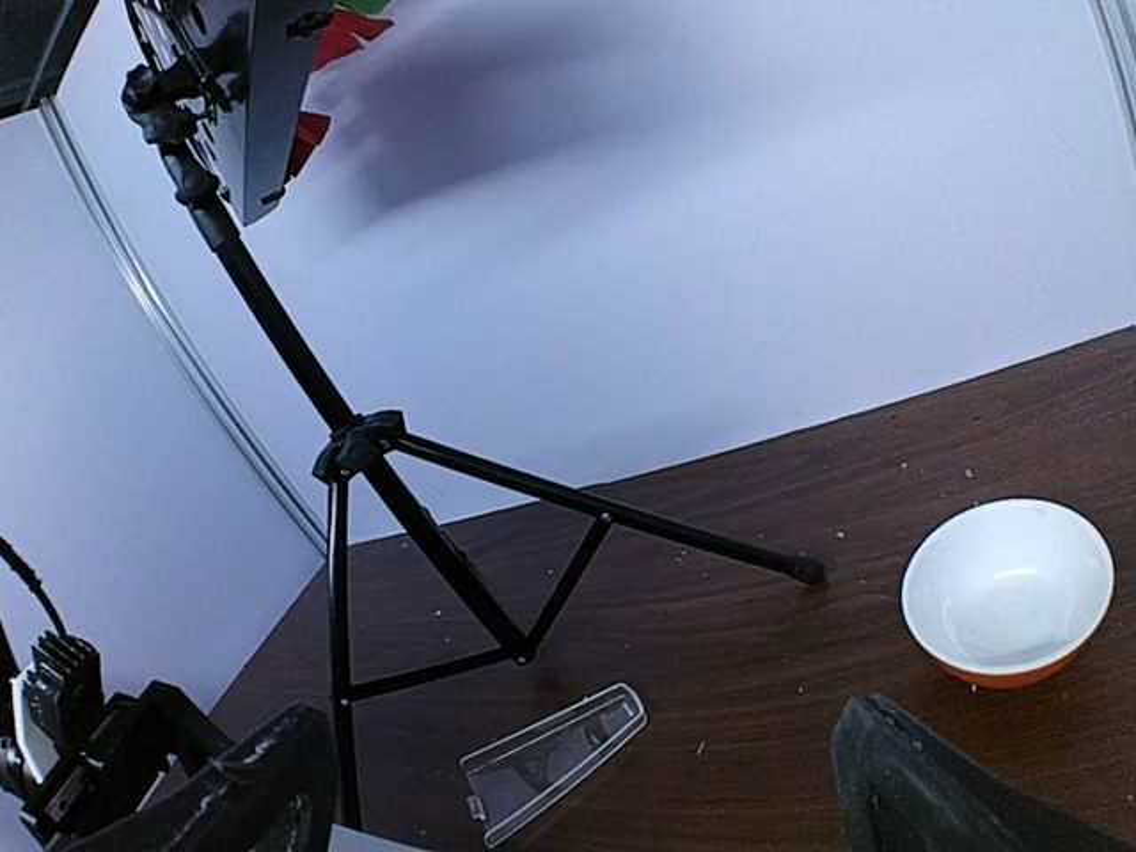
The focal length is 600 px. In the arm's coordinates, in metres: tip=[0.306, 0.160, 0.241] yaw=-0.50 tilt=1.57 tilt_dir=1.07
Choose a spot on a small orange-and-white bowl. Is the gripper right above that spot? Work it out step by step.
Small orange-and-white bowl: at (1003, 595)
Where the gripper would land: below the image
Gap right in the image ~ 0.156 m
Gap up in the image ~ 0.149 m
Image right, in the arm's axes = (cos(yaw), sin(yaw)) = (cos(-0.50), sin(-0.50)) = (0.878, -0.479)
Image up, in the arm's axes = (-sin(yaw), cos(yaw)) = (0.479, 0.878)
Move = gap right * image right + gap up * image up = 0.156 * (0.878, -0.479) + 0.149 * (0.479, 0.878) = (0.208, 0.056) m
Goal = tip + move = (0.306, 0.160) + (0.208, 0.056) = (0.514, 0.216) m
Length of the move = sqrt(0.208**2 + 0.056**2) = 0.215 m
Lined up (within 0.02 m)? 0.215 >= 0.02, so no
